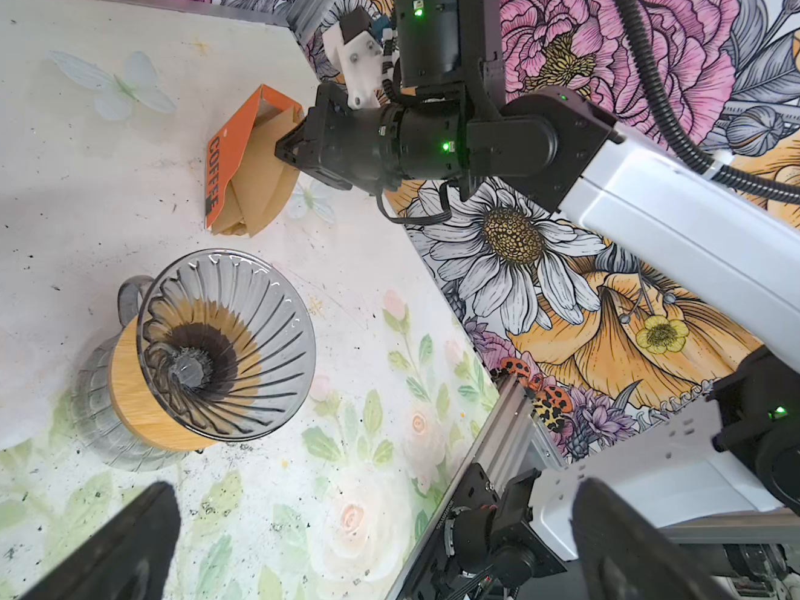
the coffee filter near x=262, y=193 side-to-side offset from the jaws (centimetres):
12.5 left
the orange box near x=231, y=157 side-to-side offset from the jaws (centimetres):
15.0 left
the coffee filter near x=262, y=193 axial distance ahead of gripper (centimetres):
38.7
